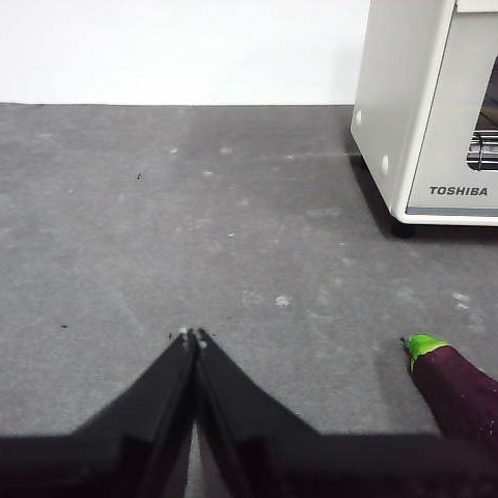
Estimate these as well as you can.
<question>What three-part shift, in the hand's frame, reaches the cream-white Toshiba oven at (436,116)? Reply in plain English.</question>
<answer>16.5 cm to the right, 4.3 cm up and 23.0 cm forward in the hand's frame.</answer>
<question>How far apart are the jaw tips and the eggplant at (474,409)? Reply in plain English.</question>
<answer>17.2 cm from the fingertips.</answer>
